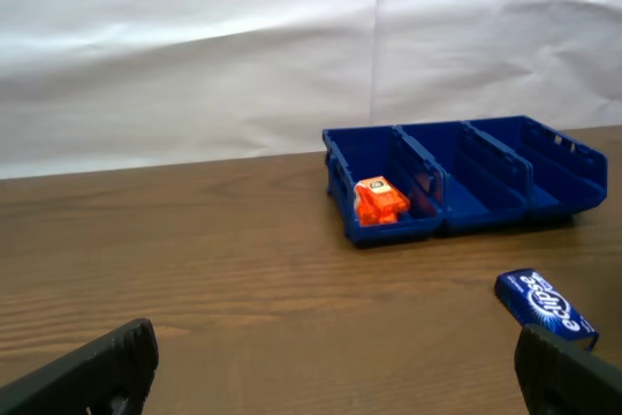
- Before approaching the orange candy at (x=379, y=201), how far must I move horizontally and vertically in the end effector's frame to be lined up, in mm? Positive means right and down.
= [+37, +102]
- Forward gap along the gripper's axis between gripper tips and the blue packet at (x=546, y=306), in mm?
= 173
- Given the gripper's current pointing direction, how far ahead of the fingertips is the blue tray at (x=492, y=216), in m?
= 0.301
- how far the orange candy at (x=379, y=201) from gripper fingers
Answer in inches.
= 12.6
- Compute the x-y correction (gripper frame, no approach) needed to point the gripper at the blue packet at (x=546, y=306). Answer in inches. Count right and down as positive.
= [+6.5, +5.1]
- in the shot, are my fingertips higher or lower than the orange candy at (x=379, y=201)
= lower
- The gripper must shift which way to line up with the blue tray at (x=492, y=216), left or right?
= right
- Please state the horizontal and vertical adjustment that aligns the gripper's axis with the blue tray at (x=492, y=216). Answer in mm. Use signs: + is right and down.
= [+160, +115]
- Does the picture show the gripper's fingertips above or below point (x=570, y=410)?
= above
